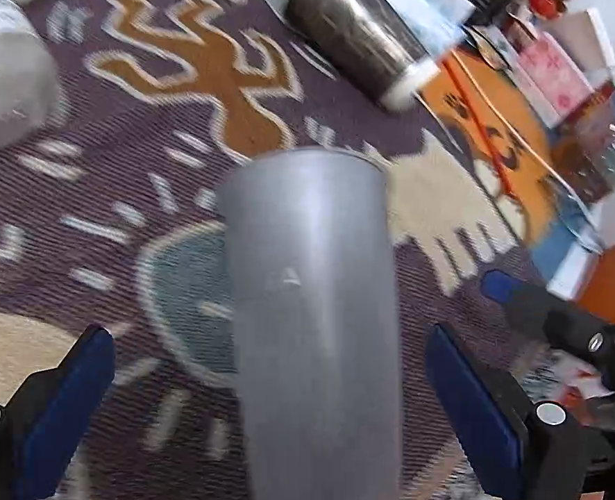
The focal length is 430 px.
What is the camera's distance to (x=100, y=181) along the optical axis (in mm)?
206

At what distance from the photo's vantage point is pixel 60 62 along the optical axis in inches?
8.71

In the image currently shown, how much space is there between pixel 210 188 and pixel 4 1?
0.162 meters

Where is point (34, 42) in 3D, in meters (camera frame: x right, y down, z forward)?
(-0.132, -0.099, 0.159)

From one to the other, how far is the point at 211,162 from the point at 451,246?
19.6cm

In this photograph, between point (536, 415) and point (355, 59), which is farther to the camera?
point (355, 59)

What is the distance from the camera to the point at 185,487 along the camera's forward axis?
164 millimetres

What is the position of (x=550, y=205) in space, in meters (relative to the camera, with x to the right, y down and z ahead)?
(0.321, -0.052, 0.497)

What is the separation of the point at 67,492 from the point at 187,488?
0.175 feet

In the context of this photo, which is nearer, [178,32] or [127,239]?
[127,239]

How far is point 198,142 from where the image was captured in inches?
9.82

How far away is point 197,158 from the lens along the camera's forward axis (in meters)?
0.244

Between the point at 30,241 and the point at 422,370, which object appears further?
the point at 422,370

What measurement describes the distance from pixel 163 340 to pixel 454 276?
0.219 m

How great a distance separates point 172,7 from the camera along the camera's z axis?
296mm

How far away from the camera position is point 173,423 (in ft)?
0.574

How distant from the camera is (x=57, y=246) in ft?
0.588

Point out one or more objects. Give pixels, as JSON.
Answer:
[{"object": "tall grey metal cup", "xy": [313, 358]}]
